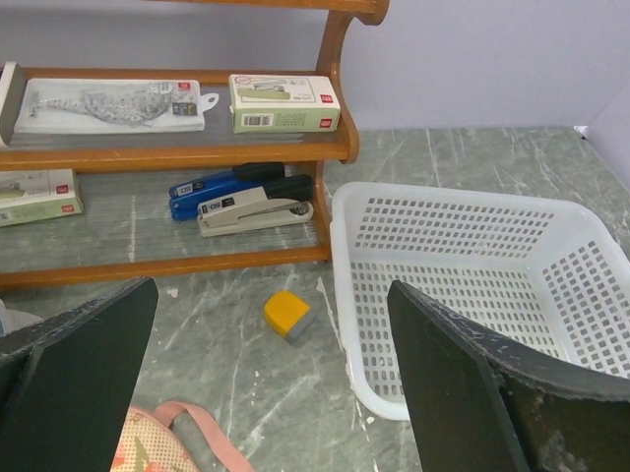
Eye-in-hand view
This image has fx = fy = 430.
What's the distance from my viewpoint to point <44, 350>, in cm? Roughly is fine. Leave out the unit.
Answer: 8
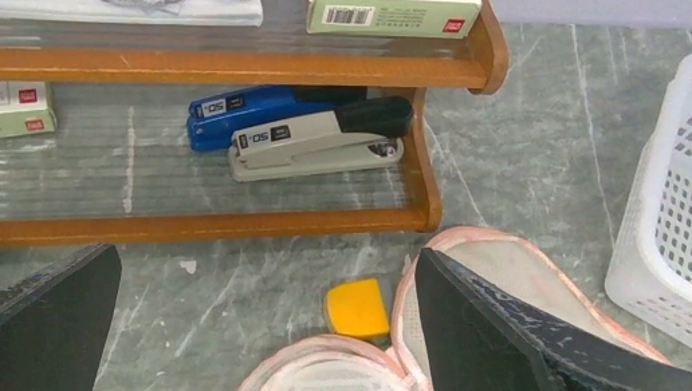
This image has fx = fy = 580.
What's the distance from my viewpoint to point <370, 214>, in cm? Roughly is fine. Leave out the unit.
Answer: 47
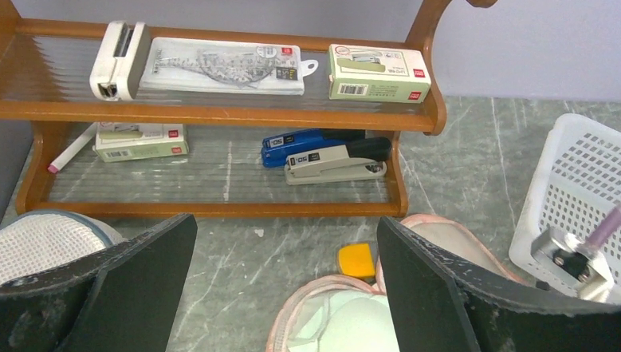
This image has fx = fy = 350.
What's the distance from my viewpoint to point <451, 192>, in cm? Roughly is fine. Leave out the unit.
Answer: 54
